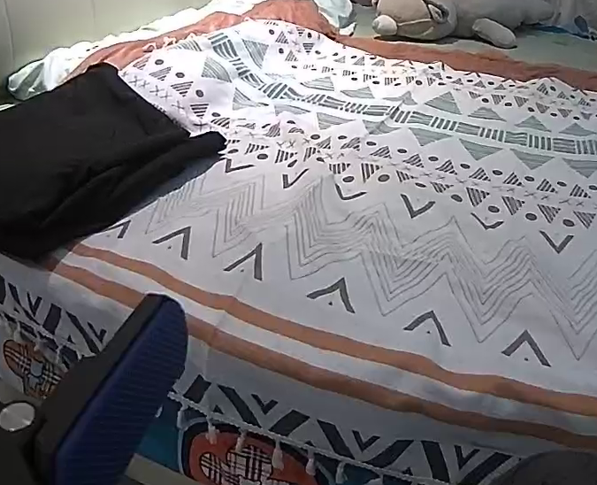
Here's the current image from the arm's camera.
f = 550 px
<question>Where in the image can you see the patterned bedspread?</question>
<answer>(500, 219)</answer>
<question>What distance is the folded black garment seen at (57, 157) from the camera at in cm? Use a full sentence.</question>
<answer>The z-distance from the camera to the folded black garment seen at (57, 157) is 57.7 cm.</answer>
